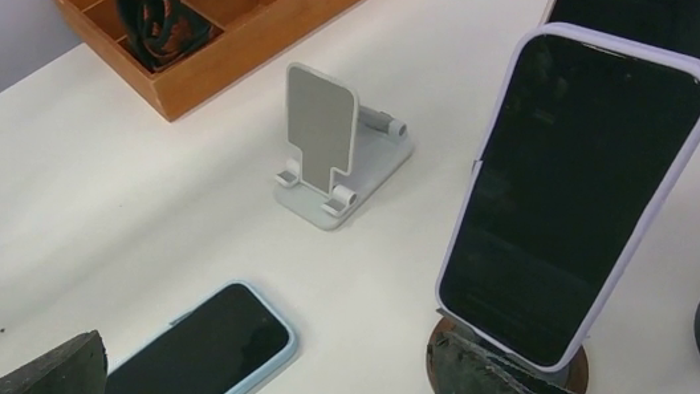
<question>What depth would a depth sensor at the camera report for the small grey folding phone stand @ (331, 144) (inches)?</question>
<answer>around 16.1 inches</answer>
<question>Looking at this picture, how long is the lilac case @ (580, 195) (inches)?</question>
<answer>around 5.9 inches</answer>
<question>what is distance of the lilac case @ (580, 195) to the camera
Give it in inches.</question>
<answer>around 9.3 inches</answer>
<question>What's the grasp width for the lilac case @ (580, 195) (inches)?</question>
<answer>around 2.9 inches</answer>
